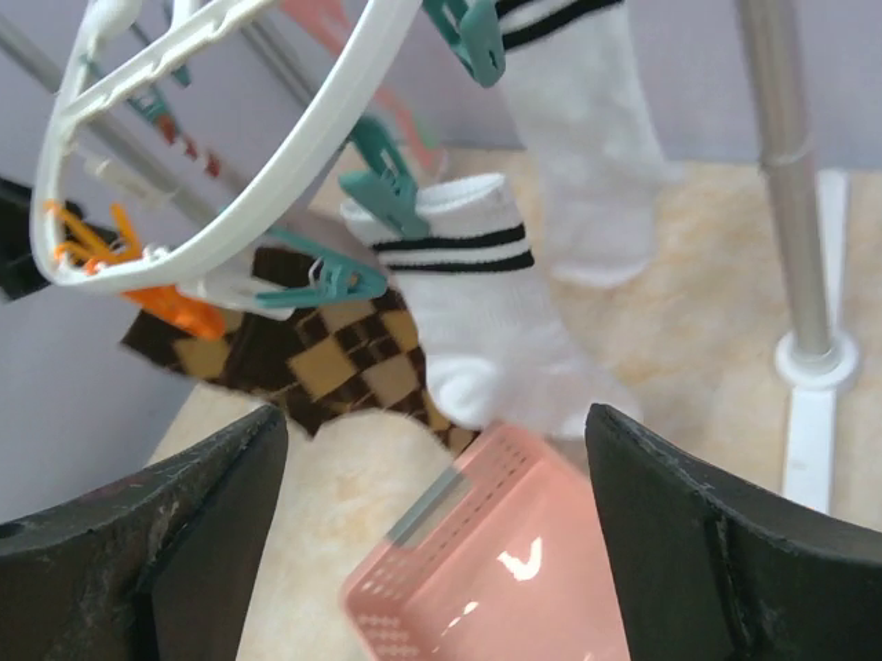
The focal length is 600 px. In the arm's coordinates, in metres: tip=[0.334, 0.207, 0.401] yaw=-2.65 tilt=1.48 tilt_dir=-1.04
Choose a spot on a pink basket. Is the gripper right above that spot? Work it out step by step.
Pink basket: pixel (481, 585)
Spot straight below the gripper: (659, 632)
Gap right in the picture ≈ -0.141 m
Gap up in the picture ≈ 0.047 m
Picture right, in the arm's axes = (cos(yaw), sin(yaw)) = (cos(-2.65), sin(-2.65)) = (-0.882, -0.472)
Picture up, in the arm's axes = (-sin(yaw), cos(yaw)) = (0.472, -0.882)
Move = gap right × picture right + gap up × picture up = -0.141 × (-0.882, -0.472) + 0.047 × (0.472, -0.882) = (0.147, 0.025) m
Goal = tip + move = (0.334, 0.207) + (0.147, 0.025) = (0.481, 0.232) m
Length of the move = √(0.147² + 0.025²) = 0.149 m
Lined up (within 0.02 m)? 0.149 ≥ 0.02, so no
